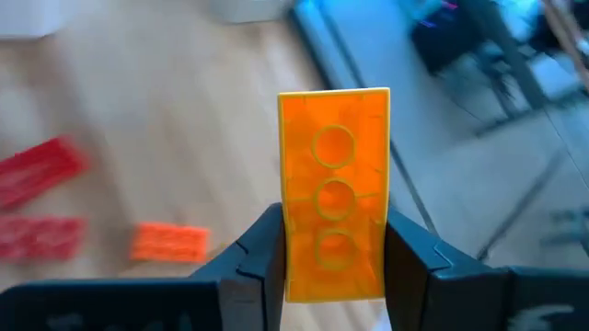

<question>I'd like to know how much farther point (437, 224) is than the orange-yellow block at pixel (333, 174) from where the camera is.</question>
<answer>190.1 centimetres.</answer>
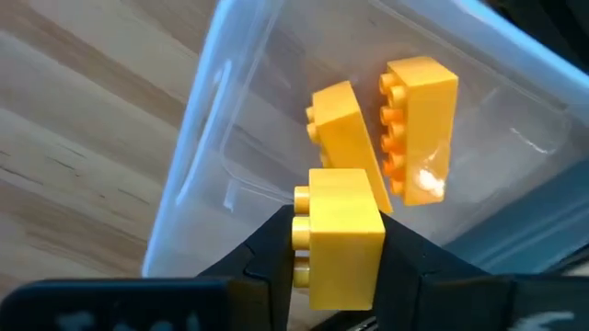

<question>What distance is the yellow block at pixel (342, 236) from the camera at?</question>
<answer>8.0 centimetres.</answer>
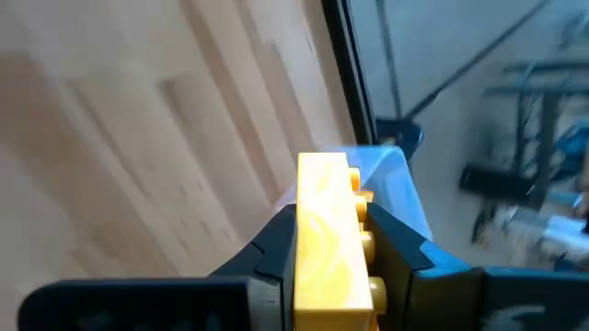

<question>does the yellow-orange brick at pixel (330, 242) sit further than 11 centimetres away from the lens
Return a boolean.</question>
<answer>False</answer>
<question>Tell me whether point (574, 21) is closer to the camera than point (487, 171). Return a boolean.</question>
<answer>False</answer>
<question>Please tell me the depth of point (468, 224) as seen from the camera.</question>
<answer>332.8 centimetres.</answer>
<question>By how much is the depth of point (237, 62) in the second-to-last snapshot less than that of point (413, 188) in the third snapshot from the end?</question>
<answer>183.4 centimetres.</answer>
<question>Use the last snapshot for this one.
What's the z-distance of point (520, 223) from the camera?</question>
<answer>367.4 centimetres.</answer>
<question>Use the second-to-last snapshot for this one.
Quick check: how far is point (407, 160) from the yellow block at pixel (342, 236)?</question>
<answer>6.9 centimetres.</answer>
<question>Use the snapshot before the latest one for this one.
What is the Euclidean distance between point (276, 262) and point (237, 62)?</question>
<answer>10.7 centimetres.</answer>
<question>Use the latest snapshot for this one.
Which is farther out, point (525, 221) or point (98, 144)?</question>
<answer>Point (525, 221).</answer>
